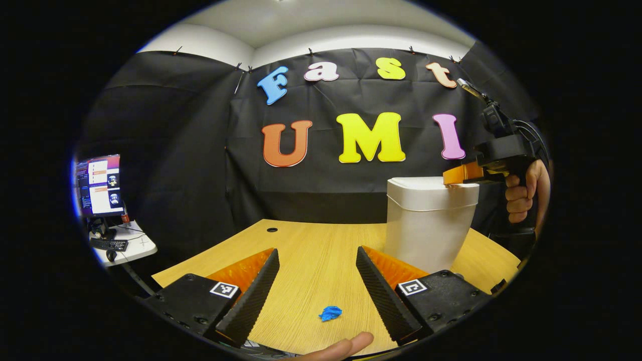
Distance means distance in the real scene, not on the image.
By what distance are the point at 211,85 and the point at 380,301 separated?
4.466 ft

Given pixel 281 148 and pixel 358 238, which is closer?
pixel 358 238

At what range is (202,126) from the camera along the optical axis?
2.429ft

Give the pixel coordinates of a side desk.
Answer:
(133, 248)

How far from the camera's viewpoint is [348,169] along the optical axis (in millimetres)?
857

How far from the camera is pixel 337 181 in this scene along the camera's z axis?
2.846ft

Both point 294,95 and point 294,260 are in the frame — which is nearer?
point 294,260

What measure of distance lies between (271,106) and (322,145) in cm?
47.8

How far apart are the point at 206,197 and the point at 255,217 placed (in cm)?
35.3

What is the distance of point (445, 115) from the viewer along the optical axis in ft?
2.292

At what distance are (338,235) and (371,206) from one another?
0.769ft

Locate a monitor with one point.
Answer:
[99, 184]

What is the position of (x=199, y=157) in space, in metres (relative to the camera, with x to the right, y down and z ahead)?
(-0.732, -0.190, 0.744)

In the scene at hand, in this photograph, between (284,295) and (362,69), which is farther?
(362,69)

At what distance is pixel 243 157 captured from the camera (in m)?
0.942

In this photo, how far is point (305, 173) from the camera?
89.6 centimetres

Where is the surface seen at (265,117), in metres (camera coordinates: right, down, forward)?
(-0.368, -0.505, 0.918)

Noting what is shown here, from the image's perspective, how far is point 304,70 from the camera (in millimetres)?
870

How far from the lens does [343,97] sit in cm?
83.9
